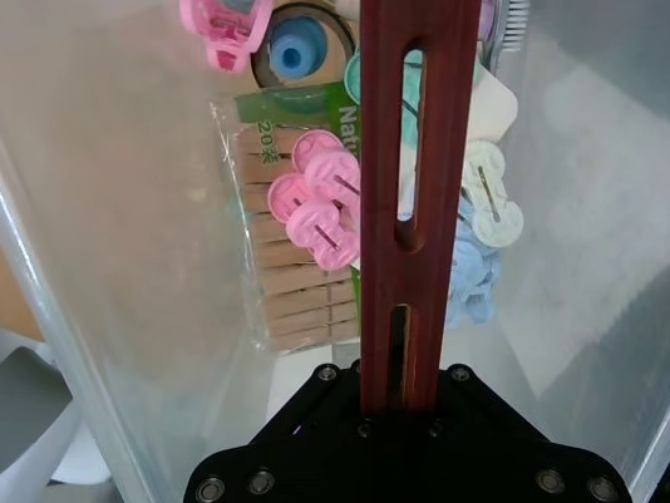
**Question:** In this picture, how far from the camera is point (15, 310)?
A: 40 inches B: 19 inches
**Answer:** B

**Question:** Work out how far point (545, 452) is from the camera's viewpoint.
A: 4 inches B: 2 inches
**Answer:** A

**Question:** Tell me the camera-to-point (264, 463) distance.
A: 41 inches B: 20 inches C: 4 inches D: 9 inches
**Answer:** C

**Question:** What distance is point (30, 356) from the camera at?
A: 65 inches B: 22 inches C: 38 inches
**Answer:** B

